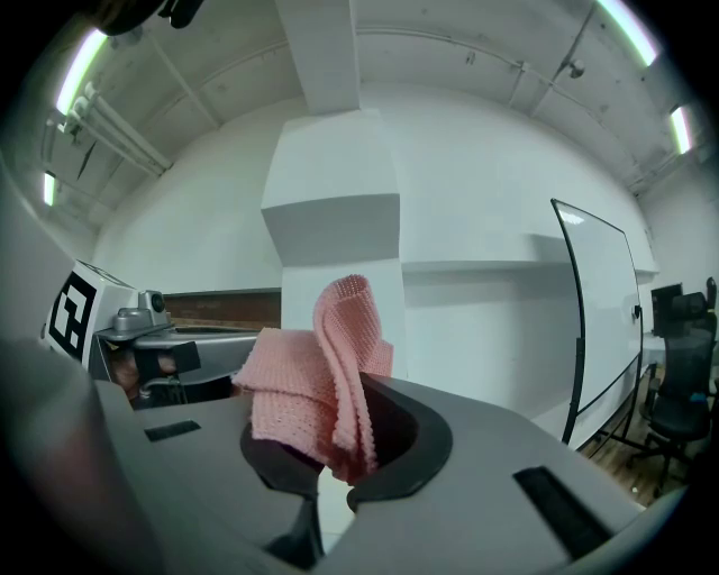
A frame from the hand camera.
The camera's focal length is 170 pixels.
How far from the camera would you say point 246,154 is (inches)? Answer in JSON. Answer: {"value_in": 29.4}
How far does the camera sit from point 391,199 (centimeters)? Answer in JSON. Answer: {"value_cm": 41.3}
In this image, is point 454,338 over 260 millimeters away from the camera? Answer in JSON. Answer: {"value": true}
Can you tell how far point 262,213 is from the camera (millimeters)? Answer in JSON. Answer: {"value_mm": 431}
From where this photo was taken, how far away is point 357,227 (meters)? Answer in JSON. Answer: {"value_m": 0.466}
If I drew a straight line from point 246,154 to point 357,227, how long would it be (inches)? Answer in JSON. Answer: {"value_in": 38.0}
